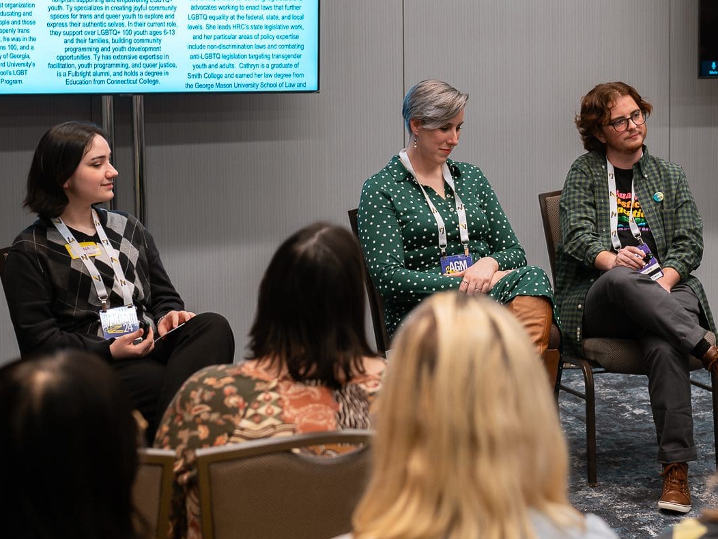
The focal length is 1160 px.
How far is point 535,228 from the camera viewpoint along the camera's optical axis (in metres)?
5.17

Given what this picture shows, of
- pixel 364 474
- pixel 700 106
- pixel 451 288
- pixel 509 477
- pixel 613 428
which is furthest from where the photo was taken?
pixel 700 106

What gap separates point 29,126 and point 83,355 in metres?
3.63

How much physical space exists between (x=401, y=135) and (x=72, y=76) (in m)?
1.39

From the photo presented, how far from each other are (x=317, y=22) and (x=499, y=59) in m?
0.89

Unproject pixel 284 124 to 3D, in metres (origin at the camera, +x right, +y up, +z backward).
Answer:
(-0.31, 0.61, -4.92)

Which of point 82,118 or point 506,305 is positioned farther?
point 82,118

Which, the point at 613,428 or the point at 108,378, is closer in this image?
the point at 108,378

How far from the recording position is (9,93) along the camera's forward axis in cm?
442

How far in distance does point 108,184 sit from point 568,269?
62.9 inches

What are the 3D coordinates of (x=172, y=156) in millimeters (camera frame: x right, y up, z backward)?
(-771, 466, -4857)

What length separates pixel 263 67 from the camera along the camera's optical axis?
4592mm

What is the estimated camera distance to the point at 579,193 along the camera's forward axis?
3.99m

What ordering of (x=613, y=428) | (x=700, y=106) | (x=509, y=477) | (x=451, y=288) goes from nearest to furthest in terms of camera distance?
1. (x=509, y=477)
2. (x=451, y=288)
3. (x=613, y=428)
4. (x=700, y=106)

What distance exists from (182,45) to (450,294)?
133 inches

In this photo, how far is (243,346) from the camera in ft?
16.5

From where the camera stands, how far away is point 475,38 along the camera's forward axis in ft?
16.3

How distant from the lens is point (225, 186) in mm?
4926

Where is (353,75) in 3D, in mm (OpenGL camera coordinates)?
(-25, 825, -4942)

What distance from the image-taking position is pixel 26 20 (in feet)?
14.4

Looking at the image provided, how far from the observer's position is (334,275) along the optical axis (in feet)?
6.50

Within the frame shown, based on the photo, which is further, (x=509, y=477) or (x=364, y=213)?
(x=364, y=213)

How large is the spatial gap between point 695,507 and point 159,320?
1720 millimetres
